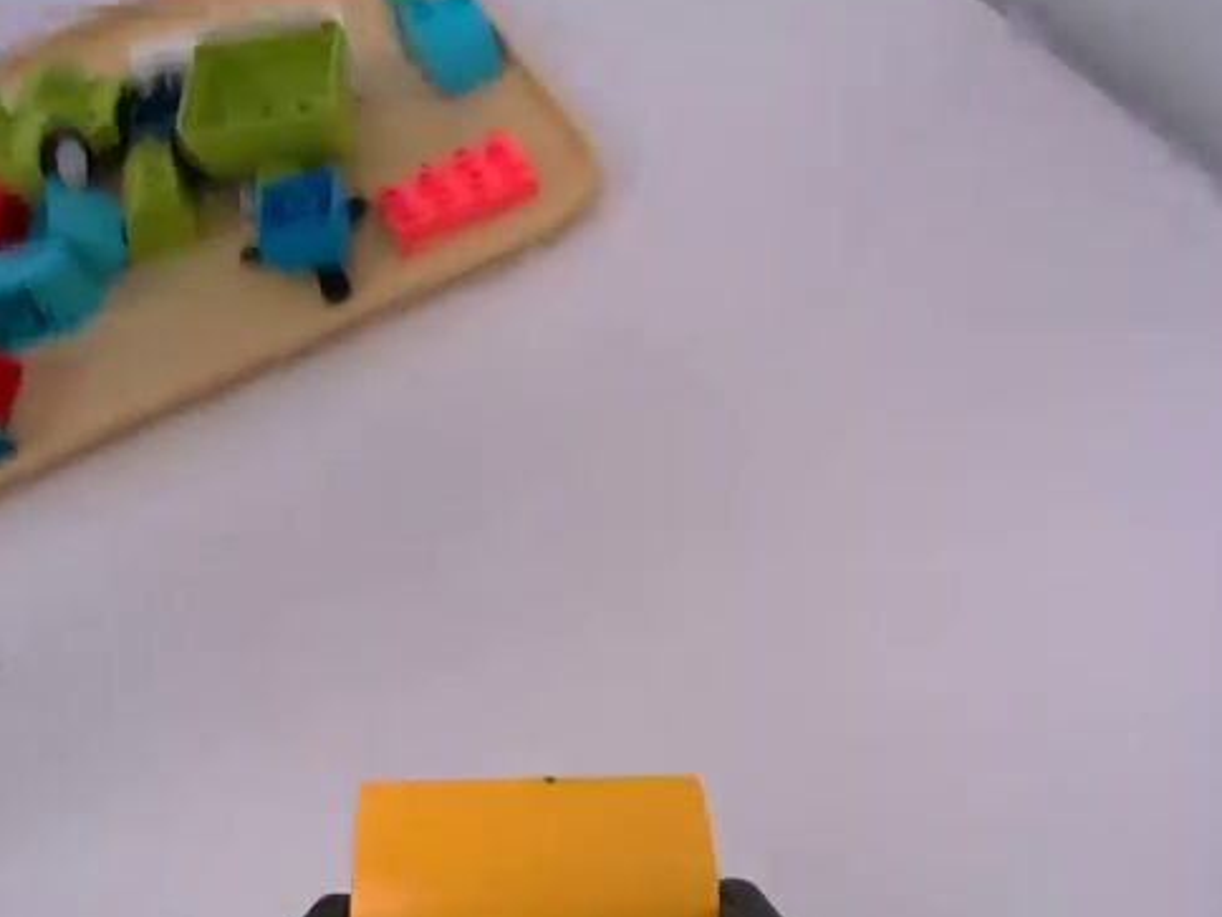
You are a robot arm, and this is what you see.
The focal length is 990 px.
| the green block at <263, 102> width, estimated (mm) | 70 |
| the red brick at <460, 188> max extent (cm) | 6.6 |
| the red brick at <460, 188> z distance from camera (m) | 0.407 |
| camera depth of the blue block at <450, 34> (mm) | 434 |
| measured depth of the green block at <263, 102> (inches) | 16.6 |
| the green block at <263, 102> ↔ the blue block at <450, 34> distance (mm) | 88 |
